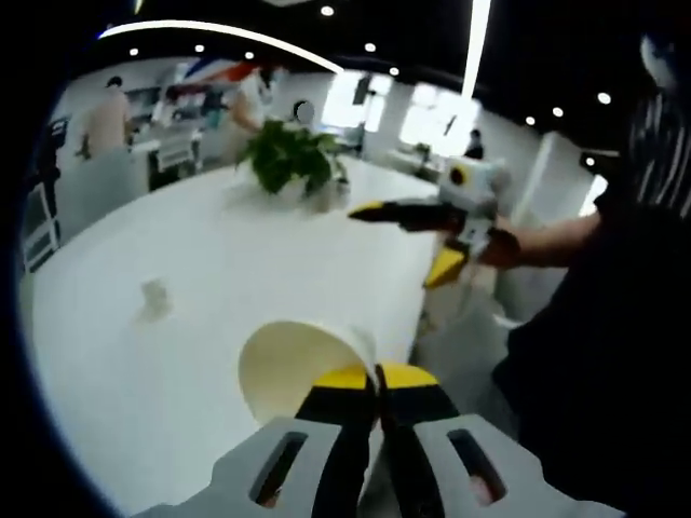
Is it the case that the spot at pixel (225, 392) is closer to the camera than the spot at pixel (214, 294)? Yes.
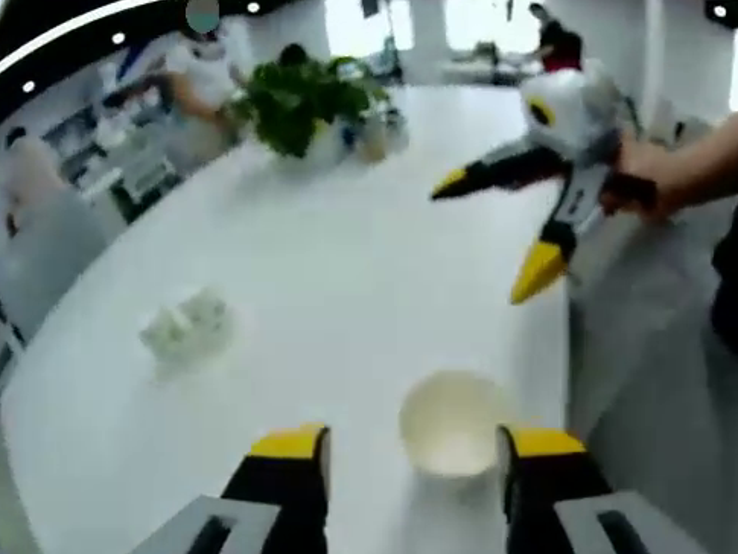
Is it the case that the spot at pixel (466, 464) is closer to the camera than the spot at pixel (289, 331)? Yes.
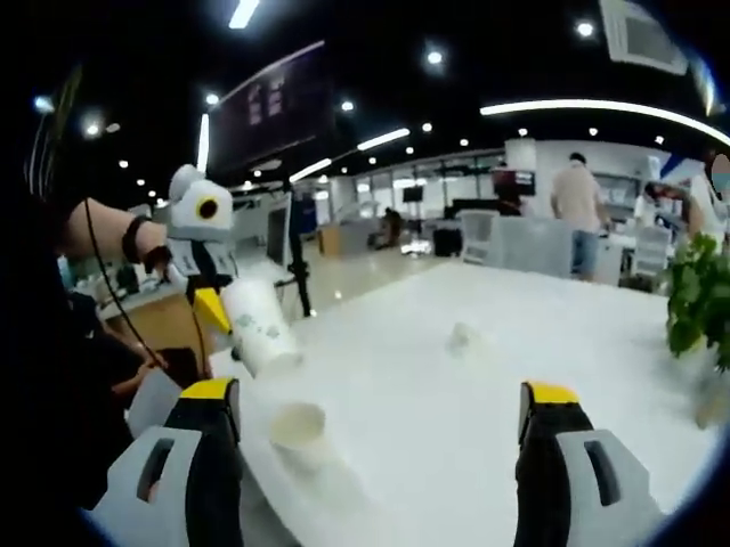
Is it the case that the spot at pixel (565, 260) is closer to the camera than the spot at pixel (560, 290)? No.
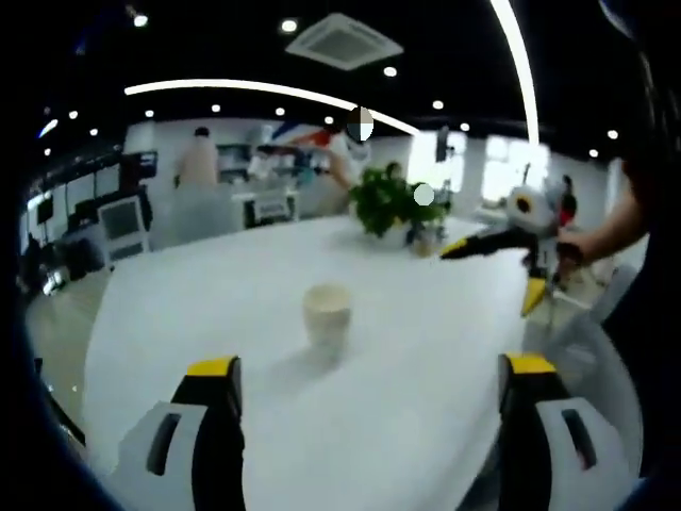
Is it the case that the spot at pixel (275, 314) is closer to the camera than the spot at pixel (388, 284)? Yes.
